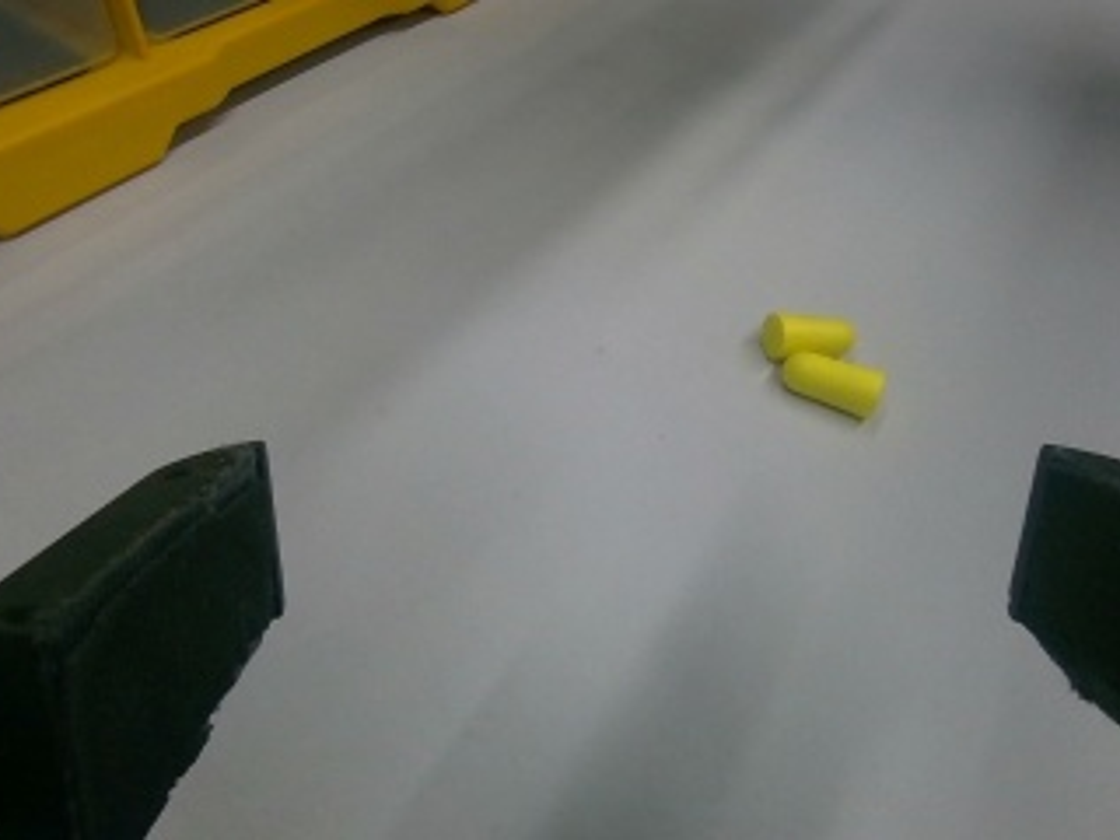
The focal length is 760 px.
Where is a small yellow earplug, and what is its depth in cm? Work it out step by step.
Position in the image: (838, 383)
Edges: (785, 360), (879, 398)
Size in the image = √((879 - 785)² + (398 - 360)²) = 101 px
Actual size ≈ 2.5 cm
Distance = focal length · actual size / size in the image = 760 · 2.5 / 101 = 18.8 cm
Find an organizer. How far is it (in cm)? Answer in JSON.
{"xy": [12, 99], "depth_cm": 19.9}
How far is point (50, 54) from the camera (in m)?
0.203
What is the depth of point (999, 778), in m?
0.145
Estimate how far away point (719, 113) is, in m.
0.289
